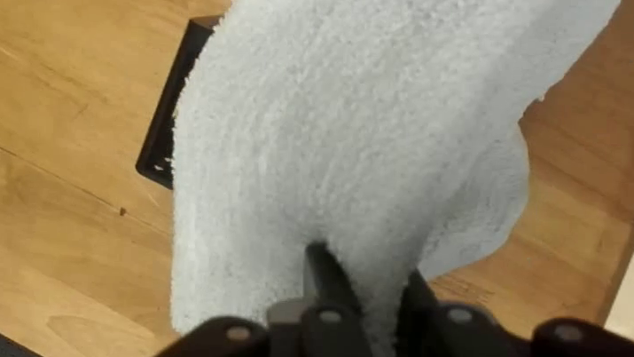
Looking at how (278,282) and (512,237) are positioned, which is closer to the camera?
(278,282)

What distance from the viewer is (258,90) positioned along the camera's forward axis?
0.518 feet

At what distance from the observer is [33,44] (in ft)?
1.425

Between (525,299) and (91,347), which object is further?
(91,347)

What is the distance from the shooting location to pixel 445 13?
0.486 feet

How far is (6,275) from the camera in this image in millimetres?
484

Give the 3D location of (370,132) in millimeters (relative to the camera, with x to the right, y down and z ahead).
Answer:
(12, -10, 151)

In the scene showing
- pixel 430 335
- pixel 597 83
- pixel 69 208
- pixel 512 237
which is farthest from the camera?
pixel 69 208

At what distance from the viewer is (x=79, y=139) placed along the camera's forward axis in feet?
1.473

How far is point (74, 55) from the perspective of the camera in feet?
1.421

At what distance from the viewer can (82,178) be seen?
0.456m

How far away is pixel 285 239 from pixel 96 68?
1.049ft

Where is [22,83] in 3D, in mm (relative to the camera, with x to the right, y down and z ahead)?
(-208, -67, 443)

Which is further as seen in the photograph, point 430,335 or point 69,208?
point 69,208

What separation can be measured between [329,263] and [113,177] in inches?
13.33

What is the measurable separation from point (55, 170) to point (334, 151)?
36.0 cm

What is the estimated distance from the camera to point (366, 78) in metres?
0.151

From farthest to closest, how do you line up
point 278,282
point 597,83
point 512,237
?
point 512,237 > point 597,83 > point 278,282

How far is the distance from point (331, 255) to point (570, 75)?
0.981 ft

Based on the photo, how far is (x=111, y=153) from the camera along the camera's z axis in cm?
44.9

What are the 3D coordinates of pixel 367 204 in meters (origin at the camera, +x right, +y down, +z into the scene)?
(0.011, 0.006, 0.152)

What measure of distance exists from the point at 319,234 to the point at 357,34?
48 mm

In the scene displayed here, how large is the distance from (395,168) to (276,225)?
0.109 ft
